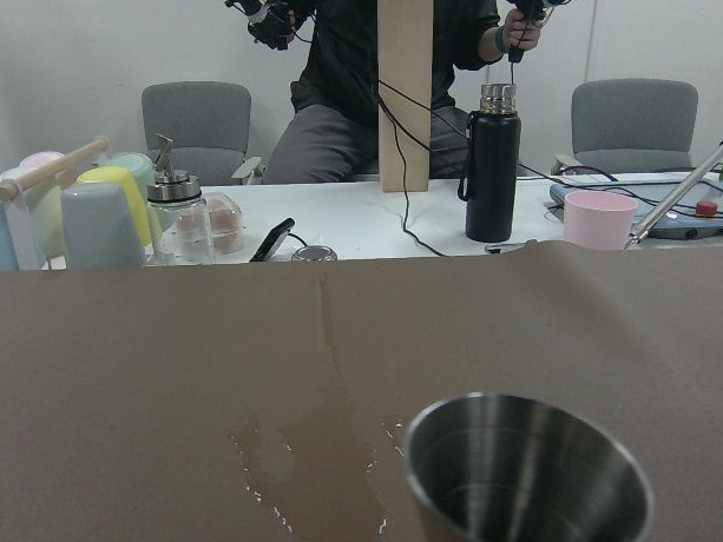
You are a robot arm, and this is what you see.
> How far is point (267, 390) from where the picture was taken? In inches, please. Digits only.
13
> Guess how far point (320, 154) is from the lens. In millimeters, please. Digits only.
1270
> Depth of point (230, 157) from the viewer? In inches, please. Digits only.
81
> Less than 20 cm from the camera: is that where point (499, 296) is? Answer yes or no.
no
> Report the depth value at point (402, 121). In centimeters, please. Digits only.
104
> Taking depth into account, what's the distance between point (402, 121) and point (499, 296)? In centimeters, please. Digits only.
68
